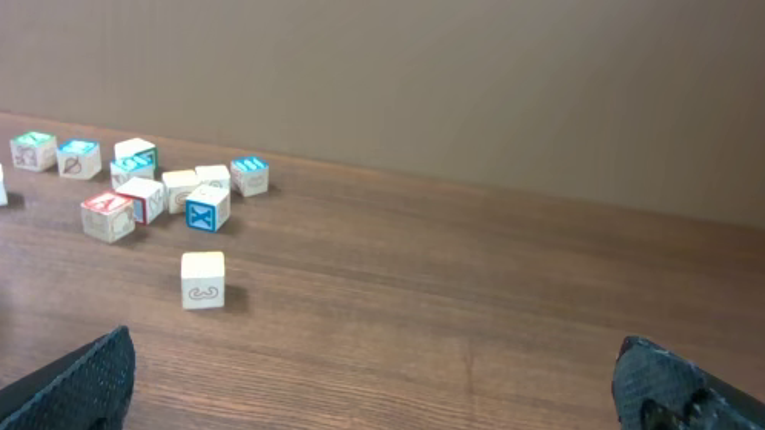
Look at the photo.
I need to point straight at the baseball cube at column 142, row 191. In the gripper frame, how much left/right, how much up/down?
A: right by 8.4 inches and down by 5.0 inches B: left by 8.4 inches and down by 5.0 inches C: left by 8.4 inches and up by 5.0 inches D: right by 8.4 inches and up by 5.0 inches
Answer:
B
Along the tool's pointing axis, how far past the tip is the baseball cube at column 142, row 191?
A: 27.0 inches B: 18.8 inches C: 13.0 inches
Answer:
C
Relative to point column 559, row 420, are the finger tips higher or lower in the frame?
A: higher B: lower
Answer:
A
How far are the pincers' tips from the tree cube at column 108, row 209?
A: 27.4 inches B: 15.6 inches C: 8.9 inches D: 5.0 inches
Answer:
B
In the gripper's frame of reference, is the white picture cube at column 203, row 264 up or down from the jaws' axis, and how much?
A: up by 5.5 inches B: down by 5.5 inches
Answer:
B
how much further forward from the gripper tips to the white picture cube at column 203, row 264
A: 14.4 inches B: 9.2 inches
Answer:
B
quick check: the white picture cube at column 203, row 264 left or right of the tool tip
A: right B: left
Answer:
B
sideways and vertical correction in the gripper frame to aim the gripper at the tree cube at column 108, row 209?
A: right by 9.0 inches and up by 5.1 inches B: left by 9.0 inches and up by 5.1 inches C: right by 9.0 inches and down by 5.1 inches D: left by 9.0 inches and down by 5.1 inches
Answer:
D
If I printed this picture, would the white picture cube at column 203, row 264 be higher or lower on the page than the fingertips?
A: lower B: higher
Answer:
B
